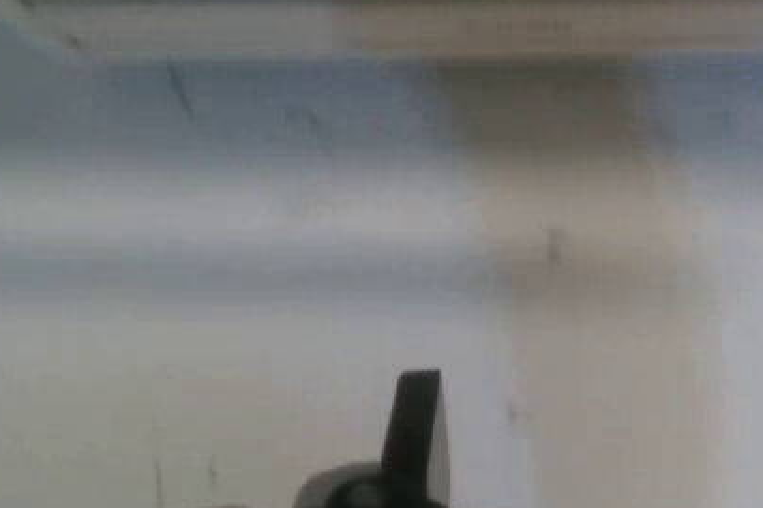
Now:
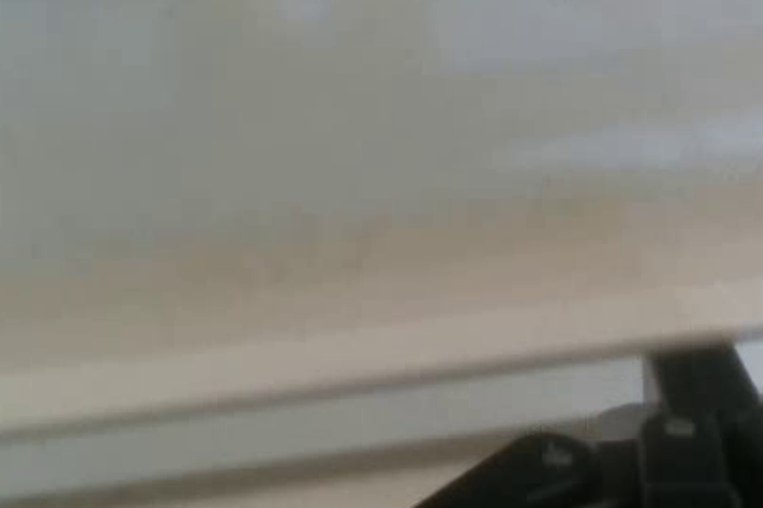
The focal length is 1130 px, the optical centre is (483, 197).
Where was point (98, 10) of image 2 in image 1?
[231, 228]
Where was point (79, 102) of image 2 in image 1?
[210, 295]
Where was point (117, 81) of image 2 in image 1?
[236, 283]
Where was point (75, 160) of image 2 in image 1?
[203, 337]
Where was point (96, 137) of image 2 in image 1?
[218, 323]
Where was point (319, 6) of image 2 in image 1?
[378, 247]
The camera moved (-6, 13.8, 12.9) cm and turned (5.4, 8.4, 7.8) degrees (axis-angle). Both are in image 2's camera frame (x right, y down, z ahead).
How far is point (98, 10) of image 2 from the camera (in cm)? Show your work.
In image 1: (231, 228)
Lens distortion: small
Corrected for the turn = (231, 228) rotated by (-5.4, -8.4, -7.8) degrees = (62, 386)
Disparity in y = 386 − 10 = 376 px
Pixels from centre = 386 − 197 = 189 px
Depth = (focal length × move down − pixels from centre × move ahead) ÷ disparity = (1130 × 13.8 − 189 × 12.9) ÷ 376 = (15594 − 2438.1) ÷ 376 = 13155.9 ÷ 376 = 35.0 cm
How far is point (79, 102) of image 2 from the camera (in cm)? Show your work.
In image 1: (210, 295)
Lens distortion: small
Corrected for the turn = (210, 295) rotated by (-5.4, -8.4, -7.8) degrees = (46, 461)
Disparity in y = 461 − 102 = 359 px
Pixels from centre = 461 − 197 = 264 px
Depth = (focal length × move down − pixels from centre × move ahead) ÷ disparity = (1130 × 13.8 − 264 × 12.9) ÷ 359 = (15594 − 3405.6) ÷ 359 = 12188.4 ÷ 359 = 34.0 cm
